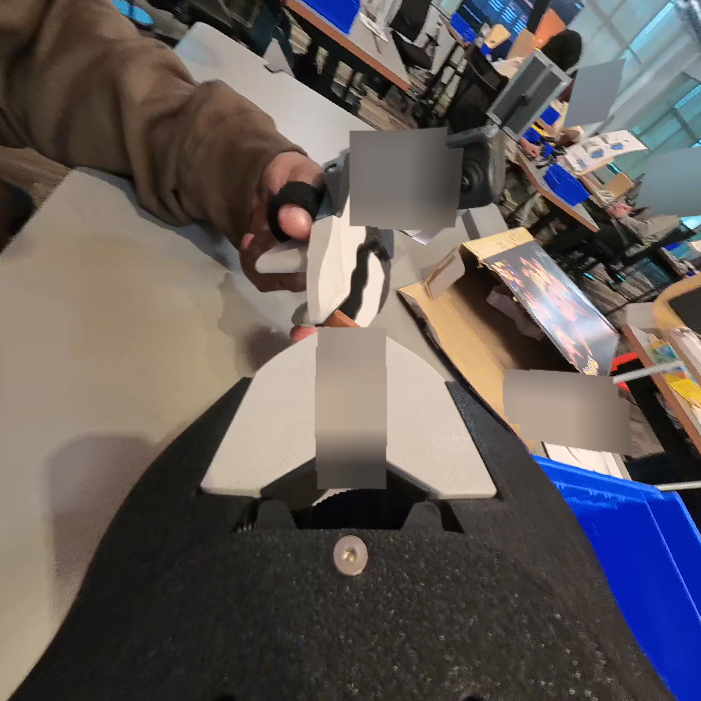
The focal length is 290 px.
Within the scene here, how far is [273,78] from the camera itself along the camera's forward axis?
537 mm

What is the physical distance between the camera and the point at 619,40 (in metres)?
4.603

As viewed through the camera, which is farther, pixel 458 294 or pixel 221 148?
pixel 458 294

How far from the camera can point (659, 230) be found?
2.837 m

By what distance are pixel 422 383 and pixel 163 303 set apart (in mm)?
230

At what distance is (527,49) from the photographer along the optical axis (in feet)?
9.462

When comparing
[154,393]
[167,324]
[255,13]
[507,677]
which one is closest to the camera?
[507,677]

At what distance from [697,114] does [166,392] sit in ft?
26.047

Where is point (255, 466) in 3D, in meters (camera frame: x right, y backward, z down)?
(-0.022, -0.068, 0.027)

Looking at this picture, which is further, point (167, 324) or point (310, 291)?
point (167, 324)

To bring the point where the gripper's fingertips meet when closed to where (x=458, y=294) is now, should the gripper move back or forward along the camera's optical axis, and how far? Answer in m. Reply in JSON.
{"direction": "forward", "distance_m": 0.324}

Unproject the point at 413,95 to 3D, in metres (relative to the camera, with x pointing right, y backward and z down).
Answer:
(0.833, -3.915, -3.399)

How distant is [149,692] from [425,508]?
48 mm

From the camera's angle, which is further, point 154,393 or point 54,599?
point 154,393

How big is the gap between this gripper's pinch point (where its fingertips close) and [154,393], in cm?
15.3

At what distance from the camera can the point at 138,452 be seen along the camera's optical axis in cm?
18.4

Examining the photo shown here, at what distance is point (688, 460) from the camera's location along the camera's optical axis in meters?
1.195

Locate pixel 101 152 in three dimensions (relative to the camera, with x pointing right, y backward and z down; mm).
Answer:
(-212, -251, -169)

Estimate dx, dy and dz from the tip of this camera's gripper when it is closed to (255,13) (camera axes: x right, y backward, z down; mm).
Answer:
(-475, -1319, -1667)

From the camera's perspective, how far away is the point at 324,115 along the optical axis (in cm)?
56.6

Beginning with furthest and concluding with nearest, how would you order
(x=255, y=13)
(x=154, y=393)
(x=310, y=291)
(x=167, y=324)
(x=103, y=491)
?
(x=255, y=13) → (x=167, y=324) → (x=154, y=393) → (x=103, y=491) → (x=310, y=291)

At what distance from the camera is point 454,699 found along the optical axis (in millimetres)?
37

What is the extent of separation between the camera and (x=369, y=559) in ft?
0.163

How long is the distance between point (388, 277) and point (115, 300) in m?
0.208

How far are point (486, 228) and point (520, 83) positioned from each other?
1467 mm

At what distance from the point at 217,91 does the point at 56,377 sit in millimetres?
243

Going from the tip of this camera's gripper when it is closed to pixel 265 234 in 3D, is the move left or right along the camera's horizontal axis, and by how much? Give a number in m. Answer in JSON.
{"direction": "left", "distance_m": 0.062}
